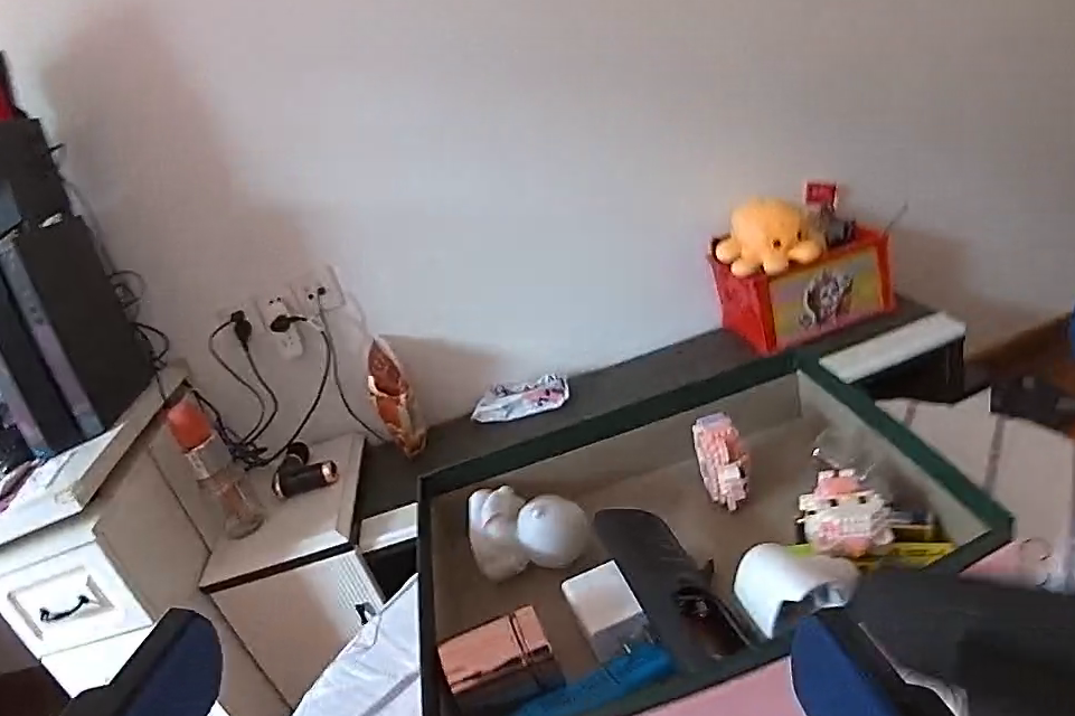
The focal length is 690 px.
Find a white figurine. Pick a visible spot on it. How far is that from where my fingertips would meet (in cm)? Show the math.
Where the fingertips would meet: pixel (499, 594), depth ≈ 13.1 cm
White figurine: pixel (499, 529), depth ≈ 39.9 cm
Ahead = object depth − fingertip depth = 39.9 − 13.1 = 26.8 cm
Right of the fingertips ≈ -0.1 cm
Down from the fingertips ≈ 3.2 cm
Straight-line distance = √(ahead² + right² + down²) = √(26.8² + (-0.1)² + 3.2²) = 27.0 cm
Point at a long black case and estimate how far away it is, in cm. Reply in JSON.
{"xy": [658, 573], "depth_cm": 33.8}
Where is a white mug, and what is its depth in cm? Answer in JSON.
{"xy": [779, 580], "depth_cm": 28.5}
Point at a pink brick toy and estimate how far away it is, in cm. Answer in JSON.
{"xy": [718, 455], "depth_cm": 39.5}
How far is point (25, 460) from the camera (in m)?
1.054
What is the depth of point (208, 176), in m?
1.207
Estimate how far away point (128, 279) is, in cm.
126.1
